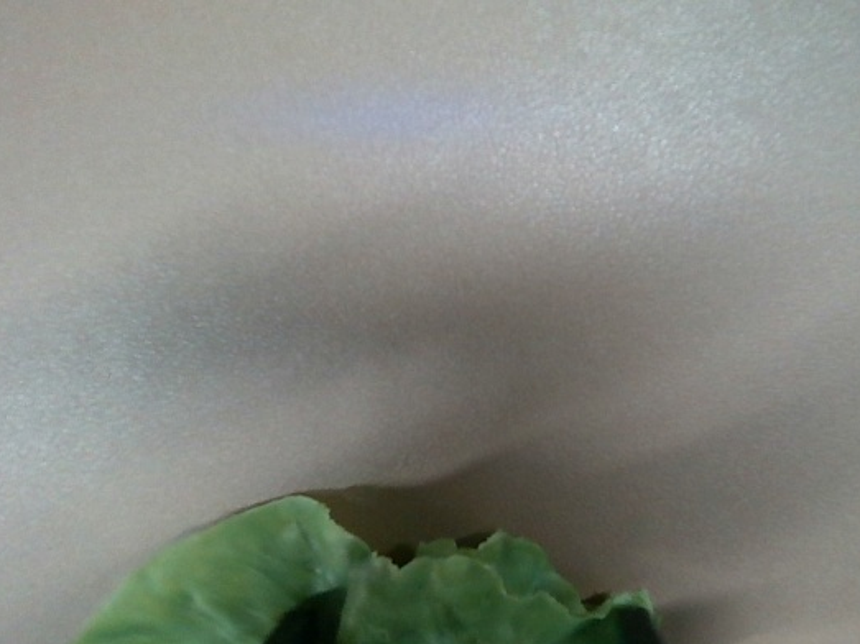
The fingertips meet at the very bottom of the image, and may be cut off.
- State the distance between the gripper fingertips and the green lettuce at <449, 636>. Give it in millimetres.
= 35
